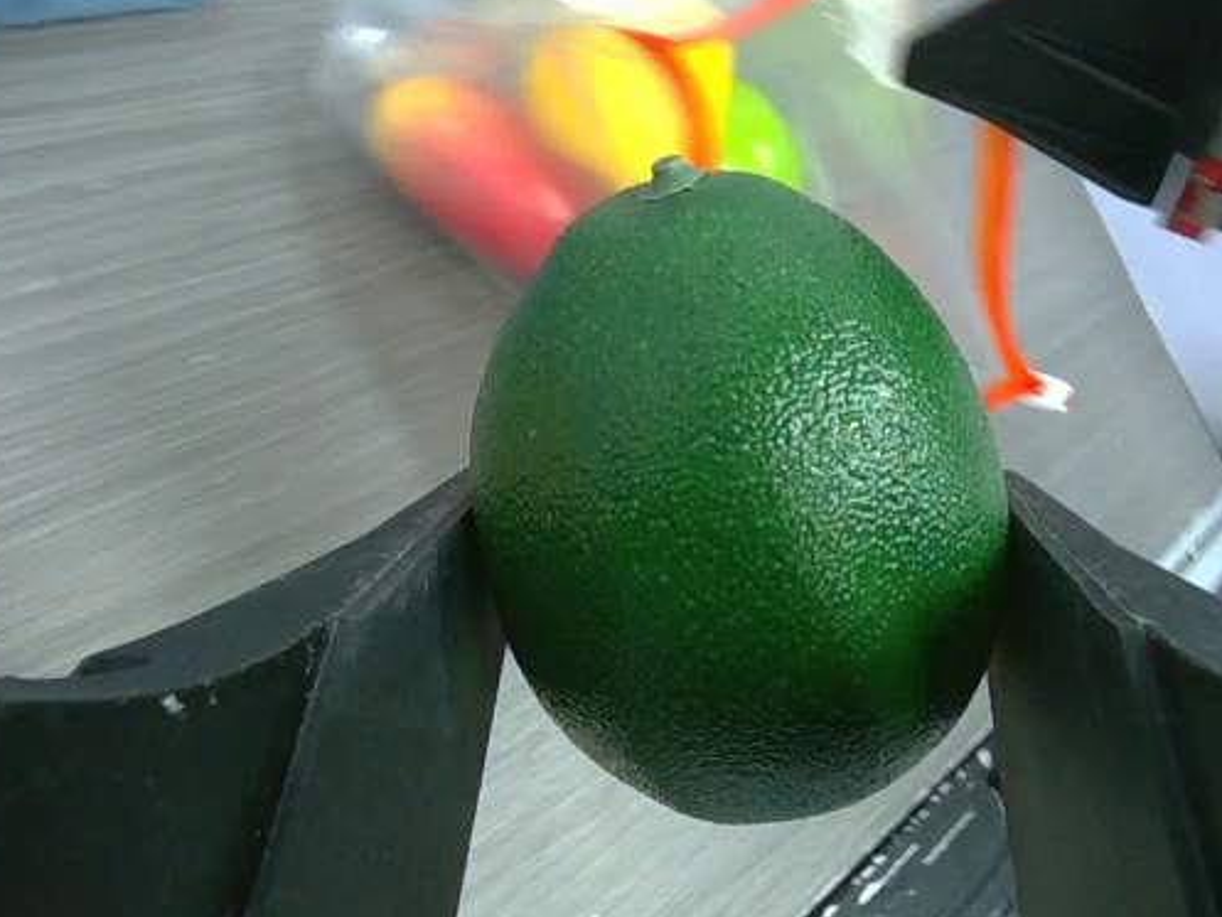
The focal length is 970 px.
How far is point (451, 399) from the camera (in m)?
0.384
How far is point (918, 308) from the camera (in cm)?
11.8
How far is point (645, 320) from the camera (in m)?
0.106
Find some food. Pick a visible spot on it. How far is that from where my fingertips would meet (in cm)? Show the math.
Where the fingertips would meet: at (738, 488), depth ~ 14.9 cm
Food: at (743, 519), depth ~ 9.9 cm
Ahead = object depth - fingertip depth = 9.9 - 14.9 = -5.0 cm
Right of the fingertips ~ 0.1 cm
Down from the fingertips ~ -0.2 cm
Total distance = sqrt(ahead**2 + right**2 + down**2) = sqrt((-5.0)**2 + 0.1**2 + (-0.2)**2) = 5.0 cm
